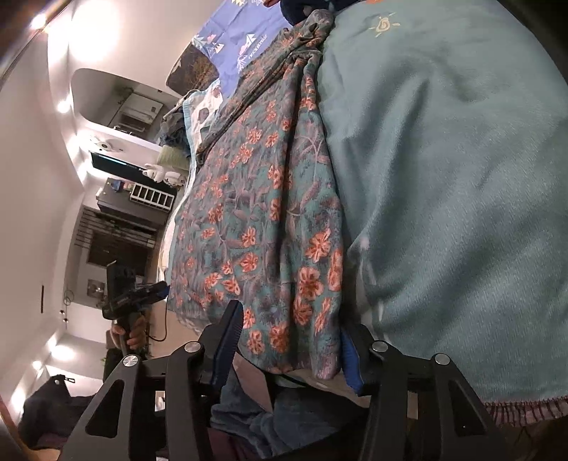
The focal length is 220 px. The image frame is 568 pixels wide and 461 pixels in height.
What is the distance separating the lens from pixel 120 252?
4.01m

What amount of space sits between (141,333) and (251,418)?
0.30 metres

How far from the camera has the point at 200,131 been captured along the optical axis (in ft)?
3.72

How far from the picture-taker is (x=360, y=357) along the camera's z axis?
0.08 m

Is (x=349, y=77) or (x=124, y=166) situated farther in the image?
(x=124, y=166)

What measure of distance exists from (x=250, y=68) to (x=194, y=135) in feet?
3.01

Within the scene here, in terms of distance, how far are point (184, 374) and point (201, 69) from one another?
5.816 ft

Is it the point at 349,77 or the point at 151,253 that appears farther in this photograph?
the point at 151,253

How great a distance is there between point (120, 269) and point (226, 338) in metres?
0.44

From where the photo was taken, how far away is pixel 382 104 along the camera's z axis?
10.0 cm

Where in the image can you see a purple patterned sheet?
(241, 38)

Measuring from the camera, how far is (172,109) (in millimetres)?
1225

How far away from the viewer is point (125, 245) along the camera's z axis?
4.09 m

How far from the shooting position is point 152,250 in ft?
14.82

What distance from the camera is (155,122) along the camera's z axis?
10.029ft

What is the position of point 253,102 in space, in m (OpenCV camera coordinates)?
(-0.051, -0.243, 0.302)

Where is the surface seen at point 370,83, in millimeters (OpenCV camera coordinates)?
(58, -113, 108)

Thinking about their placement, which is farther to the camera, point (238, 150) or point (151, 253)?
point (151, 253)
